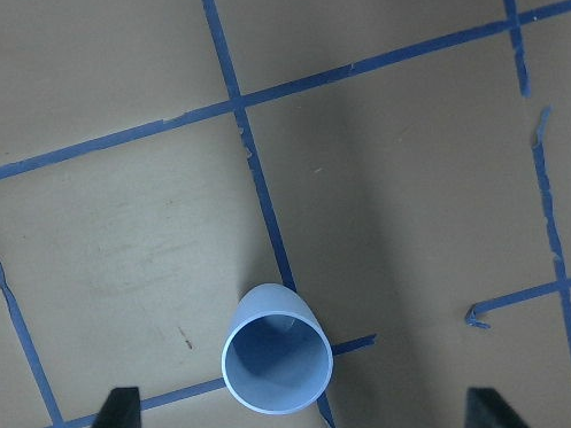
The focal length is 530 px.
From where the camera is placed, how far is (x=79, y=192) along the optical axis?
0.449 m

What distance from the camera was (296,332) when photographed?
0.474 metres

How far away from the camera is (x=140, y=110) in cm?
44.1

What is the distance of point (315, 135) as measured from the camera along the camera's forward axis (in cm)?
45.8

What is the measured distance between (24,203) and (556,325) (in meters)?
0.491

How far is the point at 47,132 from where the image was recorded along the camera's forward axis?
0.438 meters

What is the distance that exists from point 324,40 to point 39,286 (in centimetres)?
32.5

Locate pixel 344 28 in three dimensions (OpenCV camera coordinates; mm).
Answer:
(48, -154, 444)

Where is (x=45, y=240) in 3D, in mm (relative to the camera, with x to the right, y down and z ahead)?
(-209, 23, 454)

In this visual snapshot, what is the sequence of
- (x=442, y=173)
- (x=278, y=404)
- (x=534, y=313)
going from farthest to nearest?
(x=534, y=313)
(x=442, y=173)
(x=278, y=404)

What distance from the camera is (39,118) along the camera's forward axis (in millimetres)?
436

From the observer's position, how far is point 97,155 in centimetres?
44.5

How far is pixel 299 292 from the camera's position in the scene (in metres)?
0.482

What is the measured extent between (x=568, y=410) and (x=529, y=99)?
299mm

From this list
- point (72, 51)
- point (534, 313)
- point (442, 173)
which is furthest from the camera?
point (534, 313)

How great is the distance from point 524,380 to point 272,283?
0.258 m

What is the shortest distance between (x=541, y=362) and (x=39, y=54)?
0.525 metres

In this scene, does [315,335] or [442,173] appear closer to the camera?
[315,335]

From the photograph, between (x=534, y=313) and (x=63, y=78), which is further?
(x=534, y=313)

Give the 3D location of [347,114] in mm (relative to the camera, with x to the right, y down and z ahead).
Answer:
(53, -85, 457)

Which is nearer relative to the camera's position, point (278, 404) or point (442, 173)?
point (278, 404)

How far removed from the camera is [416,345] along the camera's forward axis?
0.500 m

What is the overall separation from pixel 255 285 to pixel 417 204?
0.160 meters
